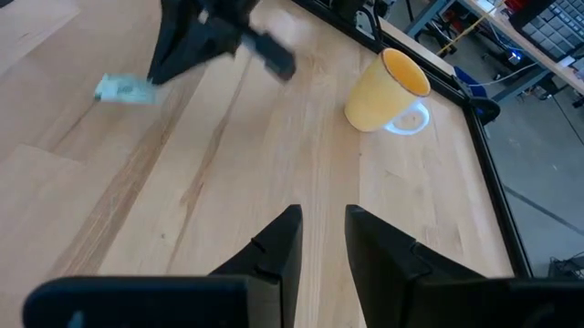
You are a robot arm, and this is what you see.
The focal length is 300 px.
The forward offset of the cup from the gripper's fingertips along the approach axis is 293 millimeters.
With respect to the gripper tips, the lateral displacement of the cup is 112 millimeters right.
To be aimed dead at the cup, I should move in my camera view up.
